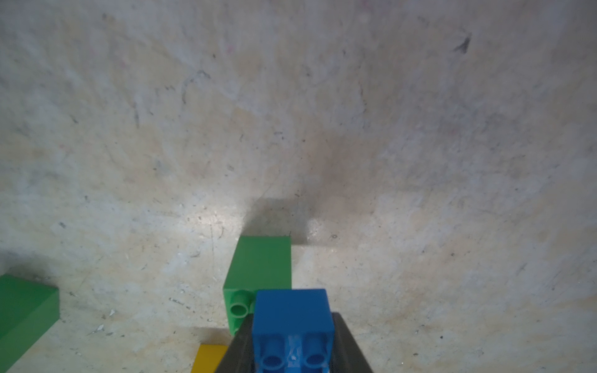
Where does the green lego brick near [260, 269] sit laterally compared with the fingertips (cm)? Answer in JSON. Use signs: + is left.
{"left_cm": 1.9}
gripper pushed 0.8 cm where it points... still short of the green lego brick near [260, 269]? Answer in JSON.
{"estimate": true}
